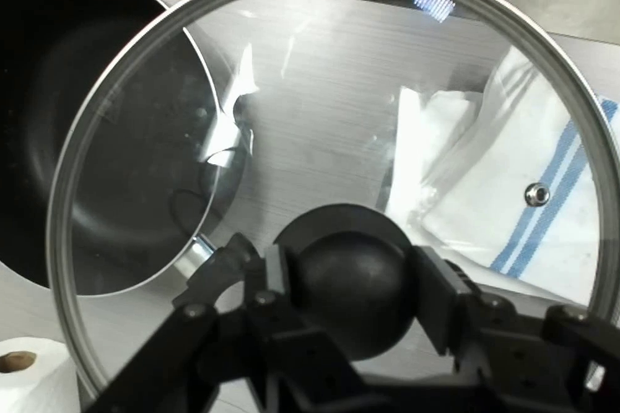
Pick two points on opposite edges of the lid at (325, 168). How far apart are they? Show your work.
Physical size ≈ 24.0 cm
Edges: (49, 209), (608, 128)
Apparent size = √((608 − 49)² + (209 − 128)²) = 565 px
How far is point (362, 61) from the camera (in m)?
0.38
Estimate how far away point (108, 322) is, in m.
0.49
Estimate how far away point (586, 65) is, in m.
0.34
